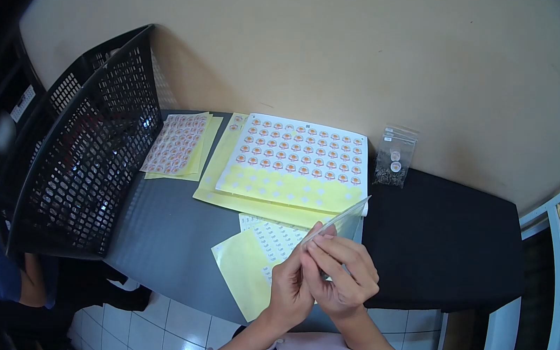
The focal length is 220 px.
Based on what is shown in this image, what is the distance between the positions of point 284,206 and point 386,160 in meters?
0.307

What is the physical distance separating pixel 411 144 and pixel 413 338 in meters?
1.321

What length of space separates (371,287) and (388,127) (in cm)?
43.9

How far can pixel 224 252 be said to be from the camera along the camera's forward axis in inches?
15.84

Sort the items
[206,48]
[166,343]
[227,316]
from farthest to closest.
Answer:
[166,343]
[206,48]
[227,316]

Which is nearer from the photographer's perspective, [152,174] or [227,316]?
[227,316]

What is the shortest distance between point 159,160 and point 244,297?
41.2 centimetres

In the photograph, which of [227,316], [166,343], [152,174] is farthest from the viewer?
[166,343]

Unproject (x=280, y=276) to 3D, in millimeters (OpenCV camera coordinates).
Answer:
(-1, 108, 214)

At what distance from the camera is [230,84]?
20.48 inches

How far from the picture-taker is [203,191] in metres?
0.468

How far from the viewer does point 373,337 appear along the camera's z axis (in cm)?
22.4

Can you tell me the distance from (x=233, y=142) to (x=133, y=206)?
315mm

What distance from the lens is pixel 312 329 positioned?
12.20 inches

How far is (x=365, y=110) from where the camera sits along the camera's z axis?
1.741 ft

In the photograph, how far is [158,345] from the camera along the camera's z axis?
0.918 metres

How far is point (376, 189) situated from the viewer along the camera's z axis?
1.819 feet

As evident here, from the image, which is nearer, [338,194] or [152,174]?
[338,194]

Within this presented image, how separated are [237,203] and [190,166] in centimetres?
16.7

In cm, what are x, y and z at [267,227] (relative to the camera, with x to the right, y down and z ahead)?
(-2.6, 10.6, 43.0)

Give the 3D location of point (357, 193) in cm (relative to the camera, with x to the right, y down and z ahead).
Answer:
(16.8, 3.9, 44.8)

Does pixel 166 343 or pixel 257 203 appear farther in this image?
pixel 166 343

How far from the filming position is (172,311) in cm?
107.0
